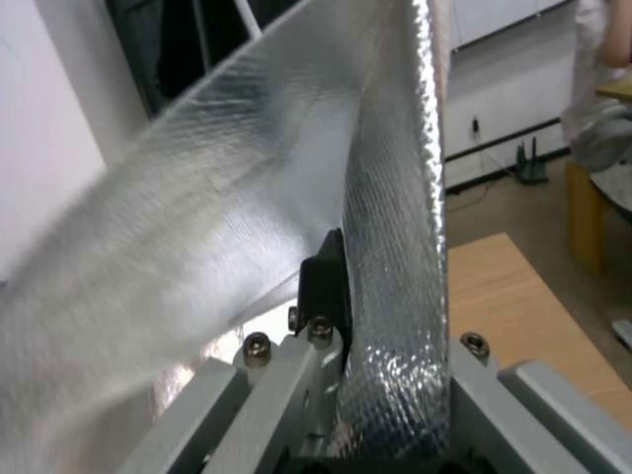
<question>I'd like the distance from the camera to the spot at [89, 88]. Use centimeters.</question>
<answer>approx. 74.7 centimeters</answer>
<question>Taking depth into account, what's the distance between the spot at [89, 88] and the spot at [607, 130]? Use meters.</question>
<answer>approx. 1.835 meters</answer>
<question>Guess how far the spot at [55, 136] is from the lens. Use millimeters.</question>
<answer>approx. 730 millimeters</answer>
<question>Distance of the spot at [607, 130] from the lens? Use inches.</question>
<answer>approx. 51.8 inches</answer>
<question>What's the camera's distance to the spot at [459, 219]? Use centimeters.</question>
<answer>approx. 238.6 centimeters</answer>
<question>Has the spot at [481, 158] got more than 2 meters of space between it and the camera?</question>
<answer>yep</answer>
